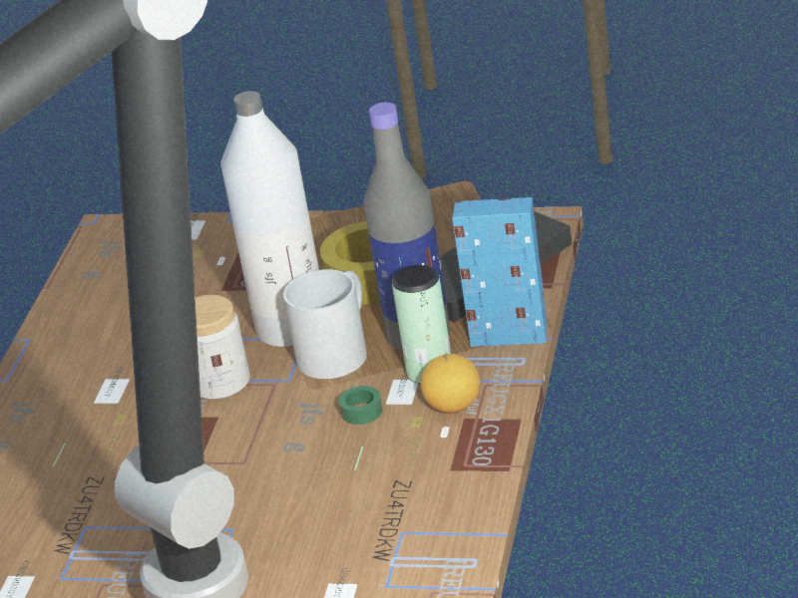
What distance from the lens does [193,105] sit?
4.905m

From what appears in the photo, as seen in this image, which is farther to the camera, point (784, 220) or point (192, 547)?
point (784, 220)

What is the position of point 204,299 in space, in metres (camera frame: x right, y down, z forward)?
(-0.221, 0.001, 2.515)

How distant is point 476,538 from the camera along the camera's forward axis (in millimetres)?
2261

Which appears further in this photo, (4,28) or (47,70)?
(4,28)

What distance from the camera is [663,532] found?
3.480 m

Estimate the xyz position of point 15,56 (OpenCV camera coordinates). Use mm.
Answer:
(-327, -207, 1880)

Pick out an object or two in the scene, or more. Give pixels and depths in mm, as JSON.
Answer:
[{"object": "box", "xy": [500, 271], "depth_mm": 2484}, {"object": "mug", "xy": [326, 323], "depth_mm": 2491}]

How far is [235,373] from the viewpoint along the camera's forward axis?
98.99 inches

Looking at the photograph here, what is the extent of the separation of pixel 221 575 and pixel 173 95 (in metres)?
0.518

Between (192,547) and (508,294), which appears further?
(508,294)

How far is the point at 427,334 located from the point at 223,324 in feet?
0.756

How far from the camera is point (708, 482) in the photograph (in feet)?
11.704

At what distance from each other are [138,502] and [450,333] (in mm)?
542

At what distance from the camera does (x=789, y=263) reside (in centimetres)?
406.2

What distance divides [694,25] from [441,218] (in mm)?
2247

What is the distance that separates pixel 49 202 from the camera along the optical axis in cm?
462.6

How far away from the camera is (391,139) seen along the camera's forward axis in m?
2.427
